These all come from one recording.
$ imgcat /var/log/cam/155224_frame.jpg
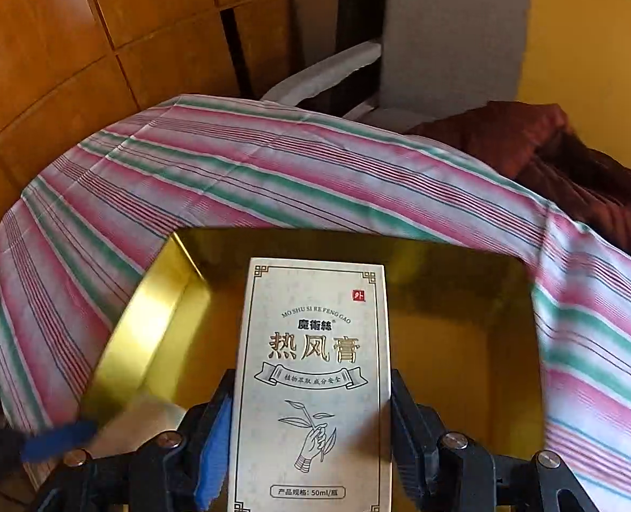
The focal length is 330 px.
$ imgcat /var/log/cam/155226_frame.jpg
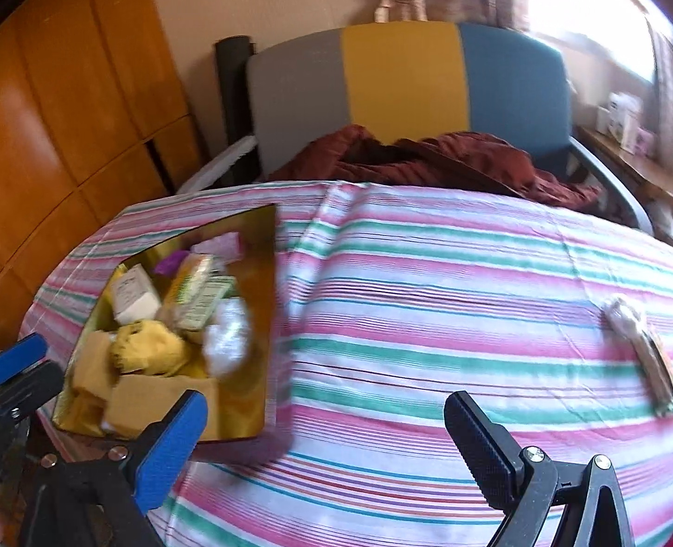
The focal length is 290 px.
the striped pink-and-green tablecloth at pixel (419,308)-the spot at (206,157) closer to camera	striped pink-and-green tablecloth at pixel (419,308)
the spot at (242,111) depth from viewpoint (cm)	101.6
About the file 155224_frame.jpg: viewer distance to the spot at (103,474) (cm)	5.7
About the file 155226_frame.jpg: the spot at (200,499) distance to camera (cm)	15.0
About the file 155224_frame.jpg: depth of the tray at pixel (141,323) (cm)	22.8
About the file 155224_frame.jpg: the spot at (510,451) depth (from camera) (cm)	15.0
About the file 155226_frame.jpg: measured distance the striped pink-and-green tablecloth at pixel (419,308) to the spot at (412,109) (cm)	77.5
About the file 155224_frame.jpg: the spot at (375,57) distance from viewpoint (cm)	77.0
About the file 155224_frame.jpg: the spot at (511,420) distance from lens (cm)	16.3
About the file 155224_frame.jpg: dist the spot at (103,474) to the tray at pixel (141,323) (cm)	18.9
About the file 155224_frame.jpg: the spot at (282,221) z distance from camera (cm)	32.3
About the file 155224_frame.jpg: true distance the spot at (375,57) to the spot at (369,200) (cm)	66.9
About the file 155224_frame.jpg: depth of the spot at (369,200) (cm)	32.5
